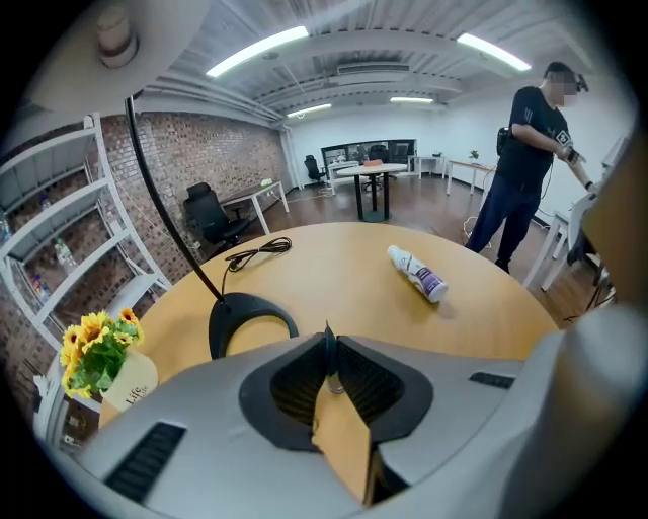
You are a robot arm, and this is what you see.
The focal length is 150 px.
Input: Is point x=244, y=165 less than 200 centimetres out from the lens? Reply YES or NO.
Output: NO
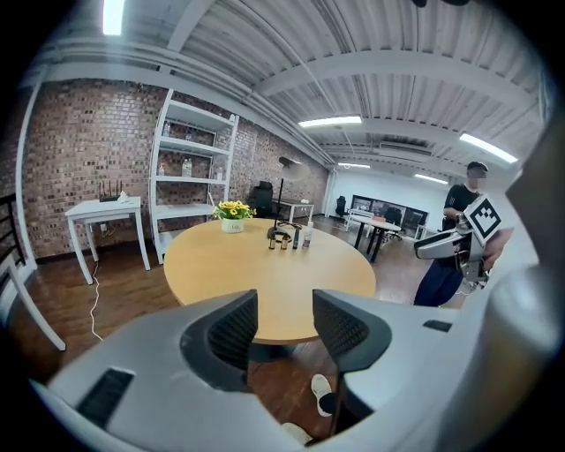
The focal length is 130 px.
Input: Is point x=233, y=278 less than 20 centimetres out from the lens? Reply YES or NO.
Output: NO
